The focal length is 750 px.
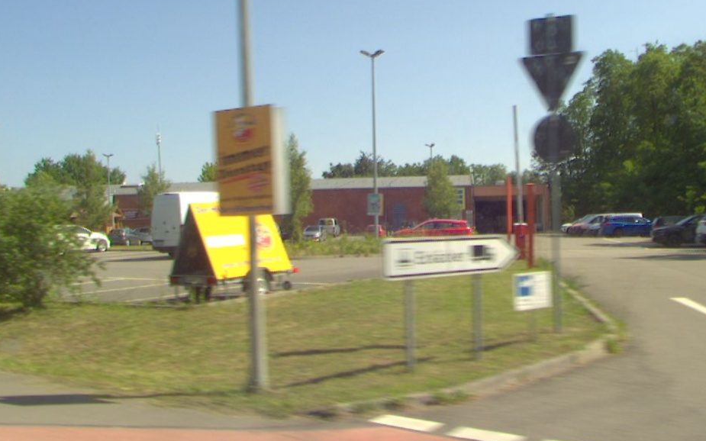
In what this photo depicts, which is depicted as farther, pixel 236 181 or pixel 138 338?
pixel 138 338

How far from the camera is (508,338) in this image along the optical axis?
359 inches

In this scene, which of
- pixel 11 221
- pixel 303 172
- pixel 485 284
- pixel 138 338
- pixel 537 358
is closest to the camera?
pixel 537 358

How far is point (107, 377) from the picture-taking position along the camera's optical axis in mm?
8279

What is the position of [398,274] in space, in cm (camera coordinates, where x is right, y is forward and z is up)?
(46, 750, -52)

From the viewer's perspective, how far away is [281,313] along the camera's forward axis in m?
12.1

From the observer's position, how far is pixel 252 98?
7.32 meters

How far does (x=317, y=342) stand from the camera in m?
9.69

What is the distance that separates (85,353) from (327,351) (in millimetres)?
3620

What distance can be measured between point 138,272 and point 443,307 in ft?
41.0

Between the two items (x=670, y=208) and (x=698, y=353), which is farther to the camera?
(x=670, y=208)

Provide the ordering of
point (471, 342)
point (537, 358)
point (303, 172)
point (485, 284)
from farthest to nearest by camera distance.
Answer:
1. point (303, 172)
2. point (485, 284)
3. point (471, 342)
4. point (537, 358)

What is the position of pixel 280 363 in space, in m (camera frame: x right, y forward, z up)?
(-0.82, 8.64, -1.59)

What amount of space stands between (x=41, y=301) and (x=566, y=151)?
385 inches

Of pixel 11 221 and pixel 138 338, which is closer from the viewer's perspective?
pixel 138 338

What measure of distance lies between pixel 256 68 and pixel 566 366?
431cm

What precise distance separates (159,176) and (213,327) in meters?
34.6

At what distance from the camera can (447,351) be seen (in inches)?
346

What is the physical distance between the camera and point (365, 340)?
970cm

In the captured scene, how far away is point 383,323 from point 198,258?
17.4 feet

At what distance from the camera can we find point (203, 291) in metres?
12.8

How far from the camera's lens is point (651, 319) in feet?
35.5

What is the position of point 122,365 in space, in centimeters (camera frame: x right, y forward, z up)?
(-287, 950, -176)
